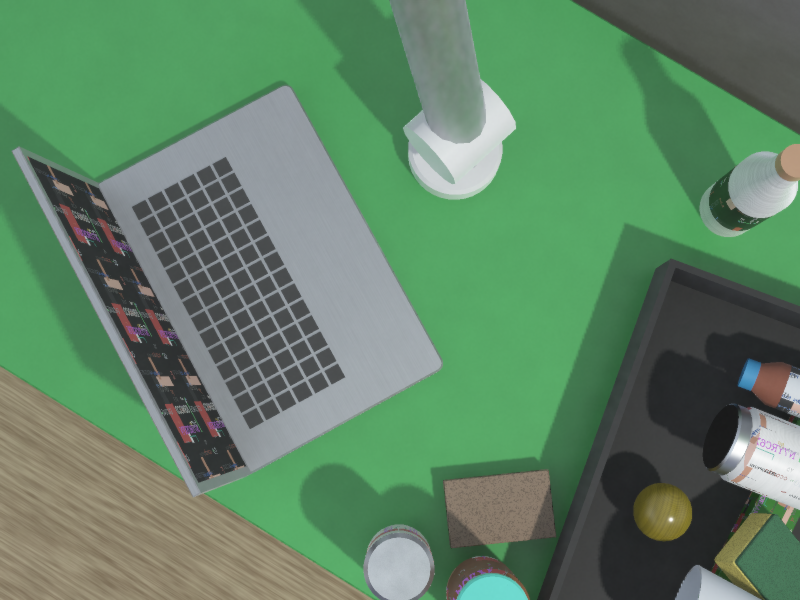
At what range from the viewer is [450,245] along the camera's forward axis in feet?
4.301

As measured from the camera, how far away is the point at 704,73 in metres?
1.634

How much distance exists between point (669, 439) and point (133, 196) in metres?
0.611

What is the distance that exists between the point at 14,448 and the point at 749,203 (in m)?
1.379

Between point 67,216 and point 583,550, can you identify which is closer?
point 67,216

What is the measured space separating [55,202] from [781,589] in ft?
2.530

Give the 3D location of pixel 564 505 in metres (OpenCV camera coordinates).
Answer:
(0.169, 0.211, 1.282)

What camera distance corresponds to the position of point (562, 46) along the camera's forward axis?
133.5 cm

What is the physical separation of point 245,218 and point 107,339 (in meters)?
0.191

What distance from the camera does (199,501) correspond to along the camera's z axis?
207.9 cm

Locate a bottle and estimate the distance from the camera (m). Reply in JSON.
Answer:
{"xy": [751, 192], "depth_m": 1.160}

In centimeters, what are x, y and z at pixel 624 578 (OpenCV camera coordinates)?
(22.9, 28.4, 127.1)

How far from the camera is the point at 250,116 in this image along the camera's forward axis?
4.309 ft

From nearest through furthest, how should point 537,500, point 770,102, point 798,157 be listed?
point 798,157 < point 537,500 < point 770,102

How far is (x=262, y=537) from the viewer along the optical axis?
2.073 metres

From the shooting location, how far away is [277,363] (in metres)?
1.285

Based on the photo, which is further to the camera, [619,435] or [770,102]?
[770,102]

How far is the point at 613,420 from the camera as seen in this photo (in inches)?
47.90
